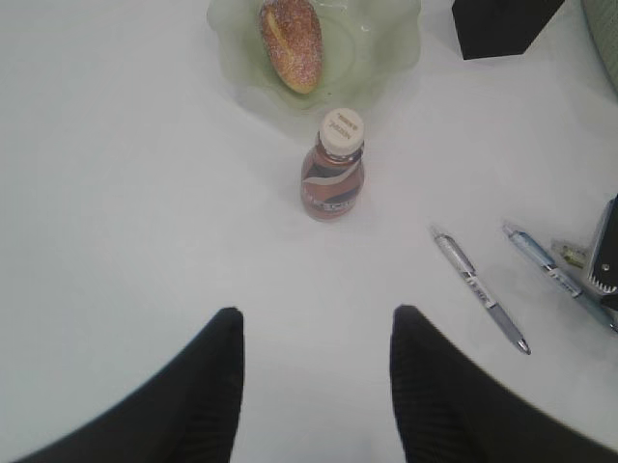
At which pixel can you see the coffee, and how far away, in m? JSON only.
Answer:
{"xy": [335, 169], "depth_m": 0.371}

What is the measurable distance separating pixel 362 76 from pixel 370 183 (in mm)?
125

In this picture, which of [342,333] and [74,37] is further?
[74,37]

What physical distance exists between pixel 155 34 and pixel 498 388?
1.813 ft

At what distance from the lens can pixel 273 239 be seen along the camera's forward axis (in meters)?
0.480

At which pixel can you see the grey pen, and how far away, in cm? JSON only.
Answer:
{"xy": [480, 290], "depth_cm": 47.2}

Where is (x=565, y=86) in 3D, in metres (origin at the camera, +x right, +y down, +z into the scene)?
(0.287, -0.146, 0.539)

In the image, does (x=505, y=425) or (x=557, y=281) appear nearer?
(x=505, y=425)

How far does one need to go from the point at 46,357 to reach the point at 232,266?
18.8 centimetres

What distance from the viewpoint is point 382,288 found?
47.0cm

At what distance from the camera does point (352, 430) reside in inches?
17.15

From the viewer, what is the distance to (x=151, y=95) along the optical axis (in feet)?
1.701

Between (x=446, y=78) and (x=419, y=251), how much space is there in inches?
7.99

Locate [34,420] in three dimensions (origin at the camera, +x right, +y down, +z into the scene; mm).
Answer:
(-248, 184, 432)

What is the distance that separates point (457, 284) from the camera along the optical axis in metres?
0.473

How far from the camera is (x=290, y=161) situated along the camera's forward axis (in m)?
0.503

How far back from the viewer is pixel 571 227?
1.620ft

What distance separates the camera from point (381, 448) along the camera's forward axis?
433 millimetres

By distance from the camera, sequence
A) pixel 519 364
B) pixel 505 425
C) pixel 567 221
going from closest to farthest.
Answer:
pixel 505 425
pixel 519 364
pixel 567 221
